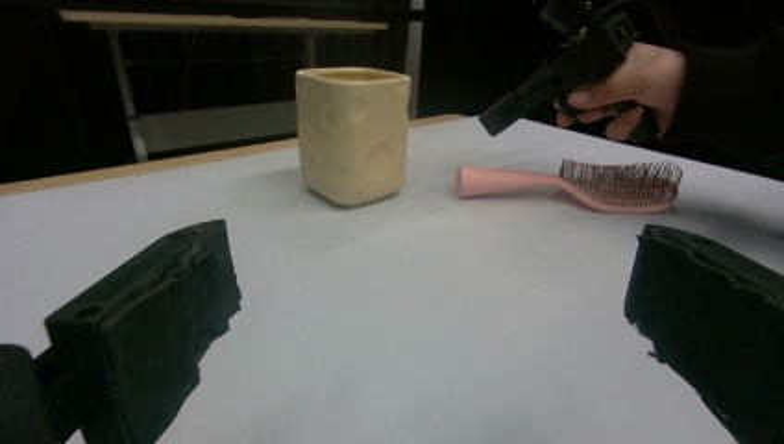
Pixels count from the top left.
> For a loop over y counting up from 0 in top-left-origin pixel coordinates, which is reached first, the pink hairbrush at x=616, y=189 or the cup at x=352, y=98?
the cup
> If I crop a thin strip at a time from the right side, which of the cup at x=352, y=98 or the pink hairbrush at x=616, y=189 stays in the picture longer?
the cup
> In top-left-origin pixel coordinates, would checking whether the y of the pink hairbrush at x=616, y=189 exceeds the y of the cup at x=352, y=98 return true?
yes
> Compared with the pink hairbrush at x=616, y=189, which side edge of the frame is the cup at x=352, y=98 closer to, right or left?
left
